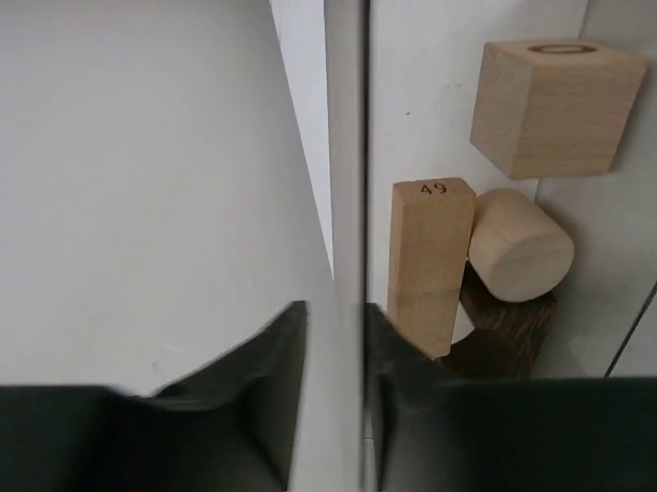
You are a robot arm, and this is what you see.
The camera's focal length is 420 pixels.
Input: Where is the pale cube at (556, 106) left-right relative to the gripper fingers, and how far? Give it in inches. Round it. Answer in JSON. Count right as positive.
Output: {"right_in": 2}
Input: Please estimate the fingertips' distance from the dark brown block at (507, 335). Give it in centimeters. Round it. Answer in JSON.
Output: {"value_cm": 6}
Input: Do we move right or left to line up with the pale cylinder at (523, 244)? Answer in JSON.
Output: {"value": "right"}
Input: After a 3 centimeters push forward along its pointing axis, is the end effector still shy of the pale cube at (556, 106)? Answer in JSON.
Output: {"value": false}
